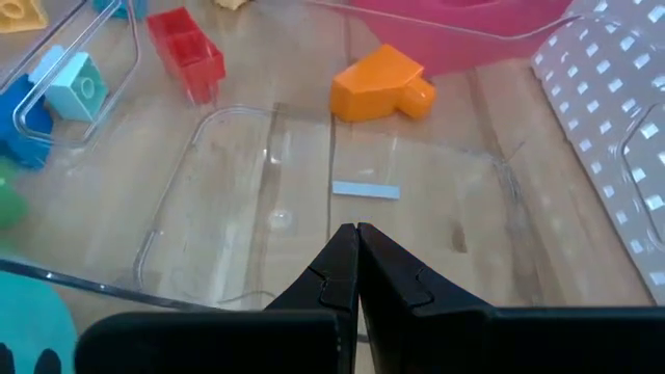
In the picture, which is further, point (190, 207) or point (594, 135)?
point (594, 135)

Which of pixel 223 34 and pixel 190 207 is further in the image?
pixel 223 34

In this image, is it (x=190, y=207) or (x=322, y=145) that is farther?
(x=322, y=145)

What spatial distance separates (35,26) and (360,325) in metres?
0.331

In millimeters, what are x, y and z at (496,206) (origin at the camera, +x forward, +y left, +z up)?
(231, -113, -13)

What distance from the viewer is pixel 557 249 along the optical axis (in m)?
0.217

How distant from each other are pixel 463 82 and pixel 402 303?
0.283 metres

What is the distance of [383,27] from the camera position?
0.985ft

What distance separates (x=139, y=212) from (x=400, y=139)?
18.0 centimetres

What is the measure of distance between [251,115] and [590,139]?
252 mm

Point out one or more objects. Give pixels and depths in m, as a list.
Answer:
- orange brick [379,84]: 0.238 m
- red brick [187,47]: 0.224 m

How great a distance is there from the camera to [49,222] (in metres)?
0.187

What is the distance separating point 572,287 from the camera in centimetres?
20.5

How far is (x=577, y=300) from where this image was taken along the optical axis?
0.200m

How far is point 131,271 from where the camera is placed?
0.179m

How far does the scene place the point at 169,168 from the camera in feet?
0.705

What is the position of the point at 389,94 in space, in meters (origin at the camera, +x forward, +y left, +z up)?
(0.243, -0.042, 0.066)

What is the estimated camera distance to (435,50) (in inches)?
10.70
